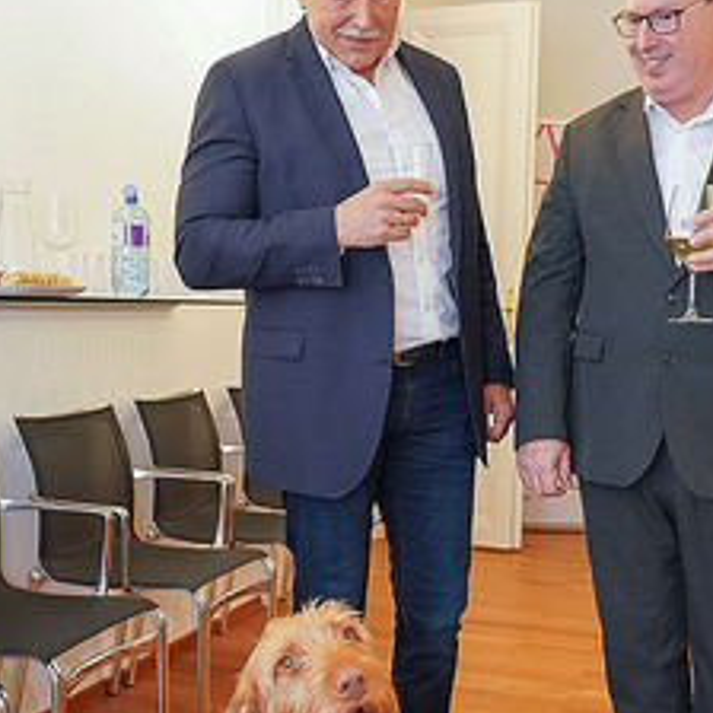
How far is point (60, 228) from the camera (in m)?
2.51
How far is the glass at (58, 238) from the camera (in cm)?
255.2
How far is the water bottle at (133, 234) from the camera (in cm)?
275.7
